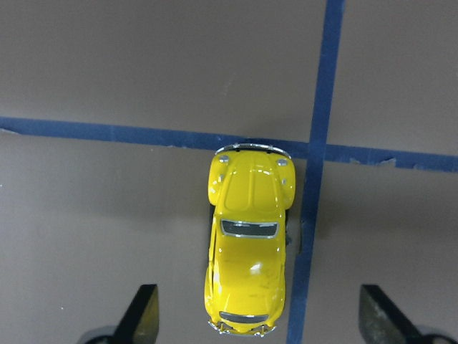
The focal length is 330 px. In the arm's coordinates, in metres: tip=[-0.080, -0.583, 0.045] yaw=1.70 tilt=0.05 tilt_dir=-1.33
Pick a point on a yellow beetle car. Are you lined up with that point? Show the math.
Yellow beetle car: at (247, 250)
Spot straight below the gripper: (256, 285)
Offset right in the picture ≈ -0.005 m
Offset up in the picture ≈ 0.018 m
Picture right, in the arm's axes = (cos(yaw), sin(yaw)) = (cos(1.70), sin(1.70)) = (-0.129, 0.992)
Picture up, in the arm's axes = (-sin(yaw), cos(yaw)) = (-0.992, -0.129)
Move = offset right × picture right + offset up × picture up = -0.005 × (-0.129, 0.992) + 0.018 × (-0.992, -0.129) = (-0.017, -0.007) m
New position = tip + move = (-0.080, -0.583) + (-0.017, -0.007) = (-0.097, -0.590) m
Length of the move = √((-0.017)² + (-0.007)²) = 0.018 m
Lined up (within 0.02 m)? 0.018 < 0.02, so yes
